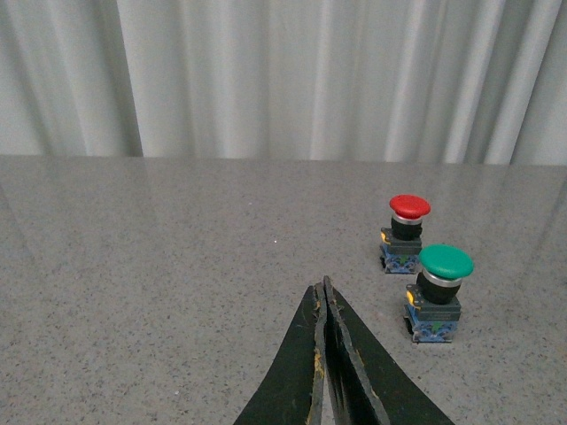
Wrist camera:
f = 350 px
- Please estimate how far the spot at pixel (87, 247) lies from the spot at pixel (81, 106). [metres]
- It's about 0.35 metres.
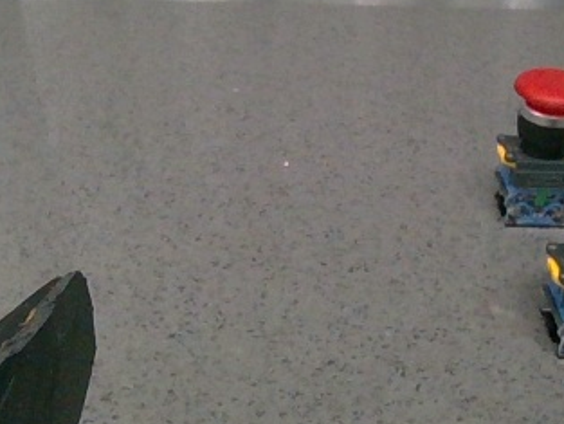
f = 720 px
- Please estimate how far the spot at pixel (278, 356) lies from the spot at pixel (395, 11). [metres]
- It's about 0.44 metres.
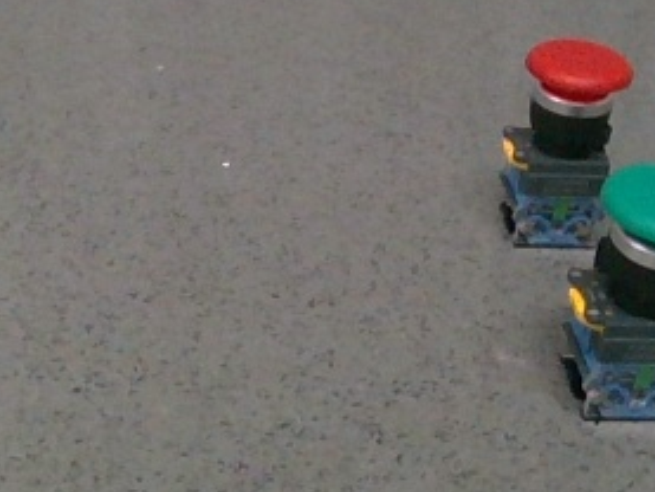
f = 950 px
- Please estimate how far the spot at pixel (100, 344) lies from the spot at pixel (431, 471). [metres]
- It's about 0.12 metres.
